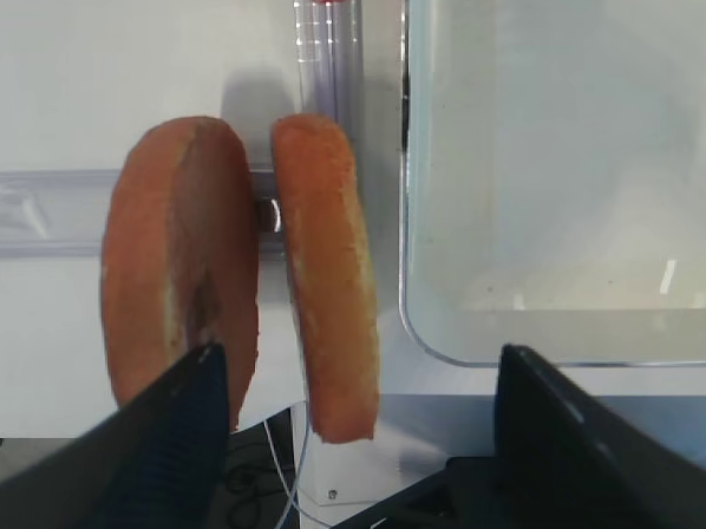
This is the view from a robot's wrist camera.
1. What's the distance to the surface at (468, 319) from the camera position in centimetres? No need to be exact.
Approximately 23 cm.
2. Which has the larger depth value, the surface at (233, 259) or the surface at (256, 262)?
The surface at (256, 262).
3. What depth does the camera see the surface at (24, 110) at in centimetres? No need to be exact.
Approximately 20 cm.
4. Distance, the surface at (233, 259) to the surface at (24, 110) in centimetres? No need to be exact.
Approximately 10 cm.
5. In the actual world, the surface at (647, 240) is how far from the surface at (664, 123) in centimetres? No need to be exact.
Approximately 4 cm.
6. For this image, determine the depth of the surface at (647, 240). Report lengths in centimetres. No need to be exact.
Approximately 22 cm.
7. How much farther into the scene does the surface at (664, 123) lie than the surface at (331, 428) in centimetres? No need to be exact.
Approximately 5 cm.
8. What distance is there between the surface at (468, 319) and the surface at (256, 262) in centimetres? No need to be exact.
Approximately 9 cm.
